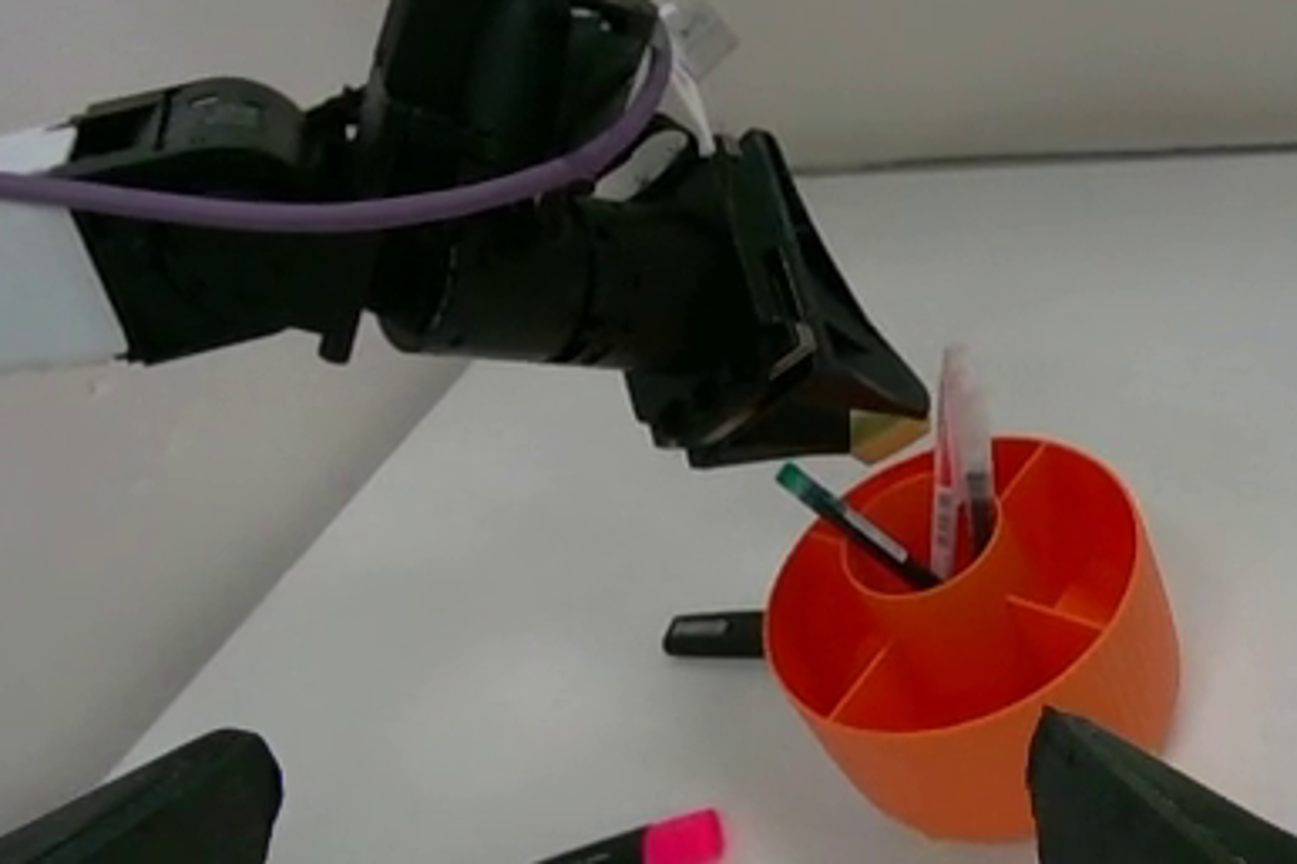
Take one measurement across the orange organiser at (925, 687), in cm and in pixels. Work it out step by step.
True span ≈ 13.3 cm
Edge pixels: (813, 730), (1157, 570)
Span in pixels = √((1157 − 813)² + (730 − 570)²) = 379 px
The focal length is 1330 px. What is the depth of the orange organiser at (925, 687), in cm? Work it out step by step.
Distance = focal length × true span / span in pixels = 1330 × 13.3 / 379 = 46.7 cm
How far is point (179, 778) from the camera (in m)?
0.124
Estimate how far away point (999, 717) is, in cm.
44.6
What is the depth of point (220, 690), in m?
0.870
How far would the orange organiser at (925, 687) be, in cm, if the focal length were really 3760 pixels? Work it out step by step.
Distance = focal length × true span / span in pixels = 3760 × 13.3 / 379 = 131.9 cm
